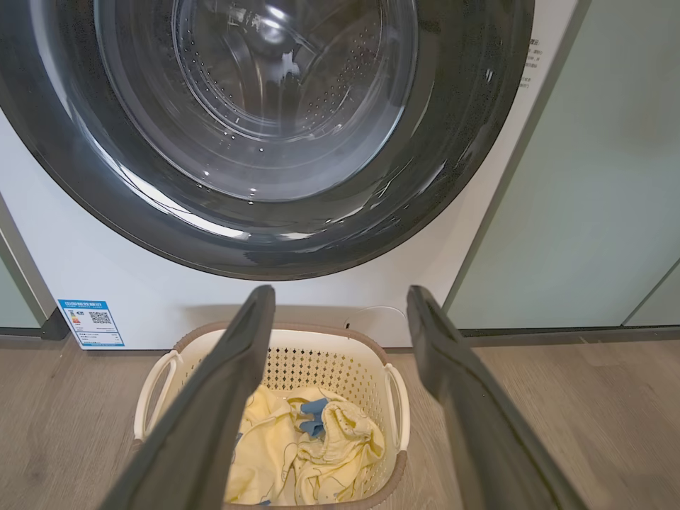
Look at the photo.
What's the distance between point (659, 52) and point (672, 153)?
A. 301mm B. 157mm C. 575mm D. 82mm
B.
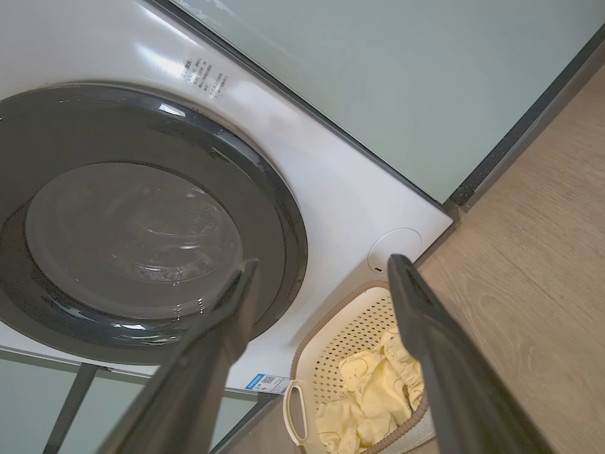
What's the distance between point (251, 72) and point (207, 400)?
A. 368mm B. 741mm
A.
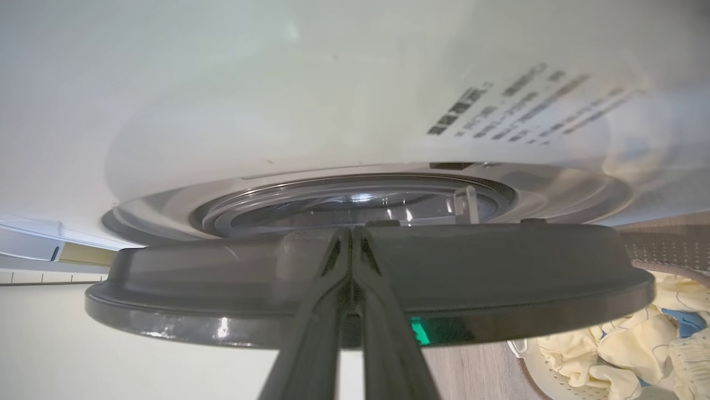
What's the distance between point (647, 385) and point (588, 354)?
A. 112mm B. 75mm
B.
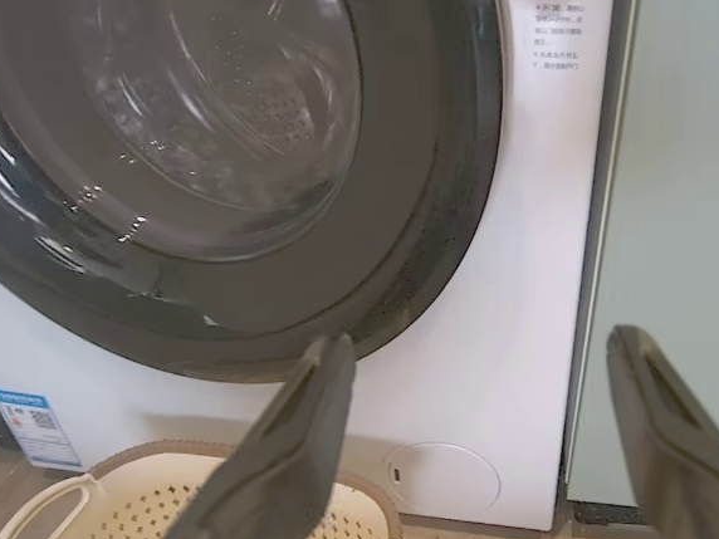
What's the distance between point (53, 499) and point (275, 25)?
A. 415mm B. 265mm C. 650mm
A.
